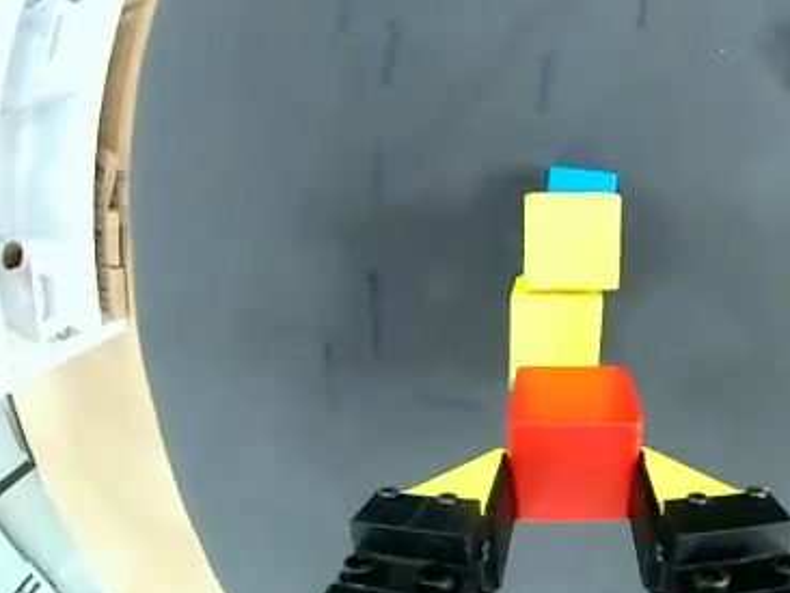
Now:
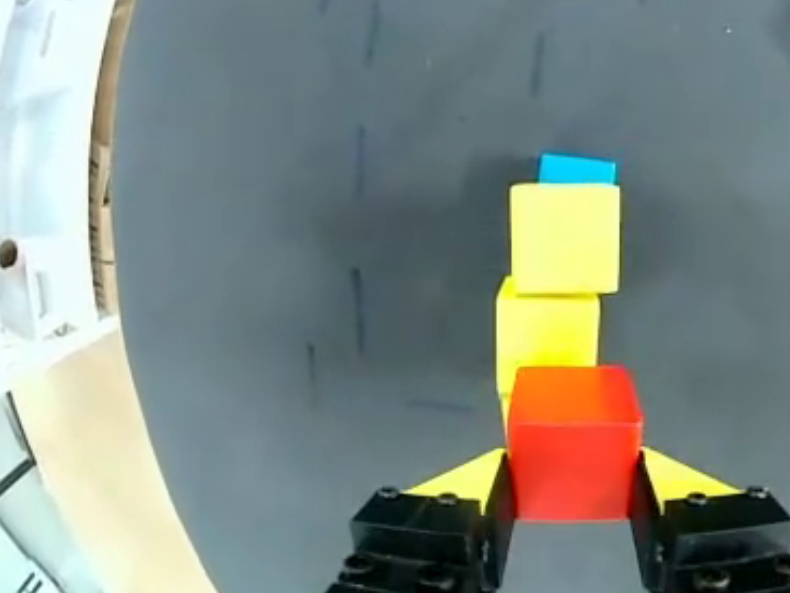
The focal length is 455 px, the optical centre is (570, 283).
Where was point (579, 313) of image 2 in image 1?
[586, 310]
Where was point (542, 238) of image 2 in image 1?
[552, 240]
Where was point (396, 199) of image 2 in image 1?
[409, 208]
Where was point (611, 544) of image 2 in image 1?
[611, 544]
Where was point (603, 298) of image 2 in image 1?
[606, 297]
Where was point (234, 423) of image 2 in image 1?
[245, 423]
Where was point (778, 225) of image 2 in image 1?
[769, 233]
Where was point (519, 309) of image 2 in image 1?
[530, 305]
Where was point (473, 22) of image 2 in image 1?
[484, 42]
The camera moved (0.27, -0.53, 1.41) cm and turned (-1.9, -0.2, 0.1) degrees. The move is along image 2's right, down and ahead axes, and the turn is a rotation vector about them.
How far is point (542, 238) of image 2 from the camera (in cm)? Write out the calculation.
In image 1: (552, 240)
Lens distortion: small
Corrected for the turn = (552, 240) rotated by (1.9, 0.2, -0.1) degrees = (553, 225)
Disparity in y = 225 - 238 = -13 px
Pixels from centre = 225 - 283 = -58 px
Depth = (focal length * move down - pixels from centre * move ahead) / disparity = (455 * (-0.53) - (-58) * 1.41) / (-13) = (-241.15 - (-81.78)) / (-13) = -159.37 / (-13) = 12.3 cm
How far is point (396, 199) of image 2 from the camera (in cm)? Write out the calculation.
In image 1: (409, 208)
Lens distortion: too large to triangulate
Estimated depth ≈ 20.6 cm
